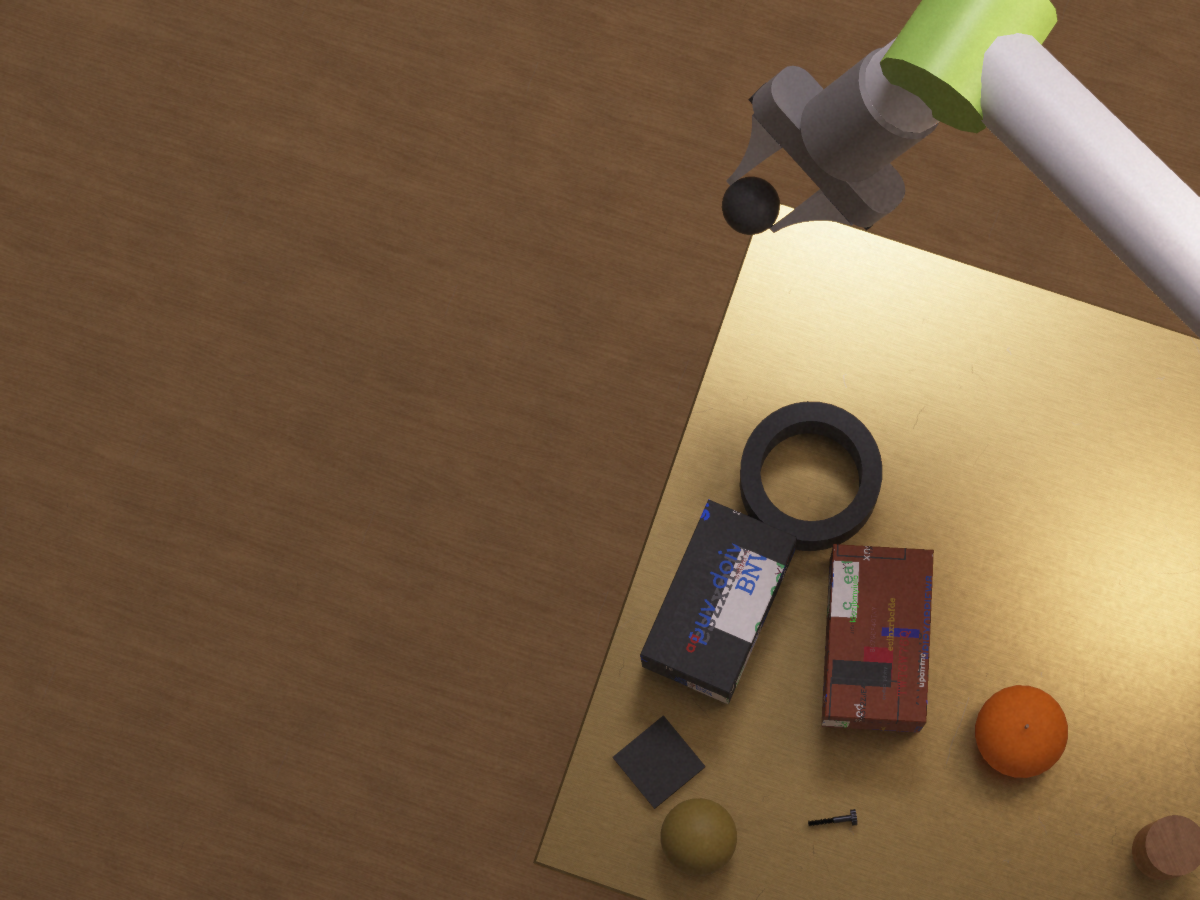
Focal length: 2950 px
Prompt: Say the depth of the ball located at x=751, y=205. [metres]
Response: About 1.99 metres.

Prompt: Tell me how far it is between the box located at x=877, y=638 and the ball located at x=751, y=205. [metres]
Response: Estimated: 0.35 metres.

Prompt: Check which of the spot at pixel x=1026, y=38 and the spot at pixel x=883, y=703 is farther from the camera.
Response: The spot at pixel x=883, y=703.

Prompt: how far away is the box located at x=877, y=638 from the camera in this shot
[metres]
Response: Roughly 2.15 metres.

